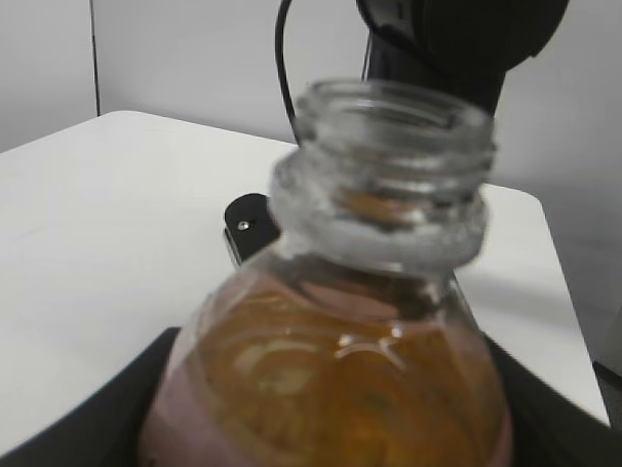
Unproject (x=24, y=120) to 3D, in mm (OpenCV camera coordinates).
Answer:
(-379, -150, 668)

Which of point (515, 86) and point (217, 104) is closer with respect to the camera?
point (515, 86)

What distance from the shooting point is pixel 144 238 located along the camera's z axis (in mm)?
431

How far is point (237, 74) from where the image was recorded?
0.67 meters

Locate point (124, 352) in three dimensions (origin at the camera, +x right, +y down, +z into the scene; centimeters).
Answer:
(-11.4, 7.3, 31.3)

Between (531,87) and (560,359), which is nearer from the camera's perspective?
(560,359)

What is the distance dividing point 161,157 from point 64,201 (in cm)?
14.5

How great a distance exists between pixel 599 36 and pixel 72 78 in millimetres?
662

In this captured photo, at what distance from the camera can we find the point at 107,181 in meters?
0.52

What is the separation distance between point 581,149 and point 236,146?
0.41m

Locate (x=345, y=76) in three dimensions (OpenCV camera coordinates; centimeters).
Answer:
(4.3, -19.8, 63.1)

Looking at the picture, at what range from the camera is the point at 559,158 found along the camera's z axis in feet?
1.96

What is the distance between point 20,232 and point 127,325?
15.9cm

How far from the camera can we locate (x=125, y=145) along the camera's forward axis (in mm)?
614

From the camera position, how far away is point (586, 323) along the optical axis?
0.68 m

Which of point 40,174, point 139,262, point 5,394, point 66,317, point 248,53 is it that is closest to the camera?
point 5,394

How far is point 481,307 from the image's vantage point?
39.0 centimetres

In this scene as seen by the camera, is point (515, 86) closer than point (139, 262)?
No

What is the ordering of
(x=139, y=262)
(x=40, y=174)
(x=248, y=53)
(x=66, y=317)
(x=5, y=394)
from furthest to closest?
(x=248, y=53)
(x=40, y=174)
(x=139, y=262)
(x=66, y=317)
(x=5, y=394)

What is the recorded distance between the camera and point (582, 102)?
1.849ft

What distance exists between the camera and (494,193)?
1.947 ft

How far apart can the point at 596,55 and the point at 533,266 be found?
260 millimetres

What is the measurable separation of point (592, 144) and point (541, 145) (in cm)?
5.3
